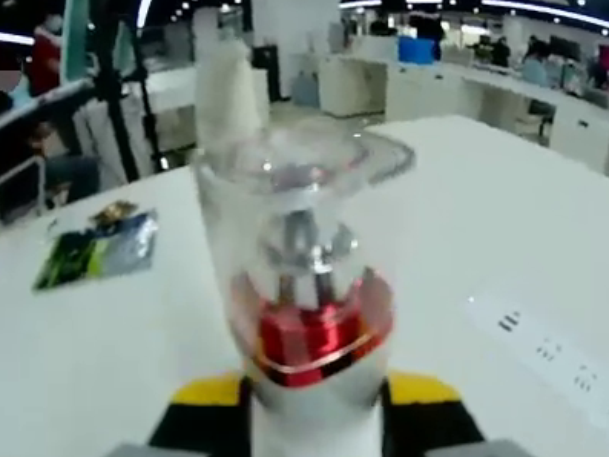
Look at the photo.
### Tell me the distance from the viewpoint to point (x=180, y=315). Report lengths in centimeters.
24.0 cm

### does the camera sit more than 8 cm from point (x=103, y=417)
yes

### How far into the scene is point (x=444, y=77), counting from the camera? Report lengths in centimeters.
209.1 cm

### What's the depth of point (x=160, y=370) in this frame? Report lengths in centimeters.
19.4 cm

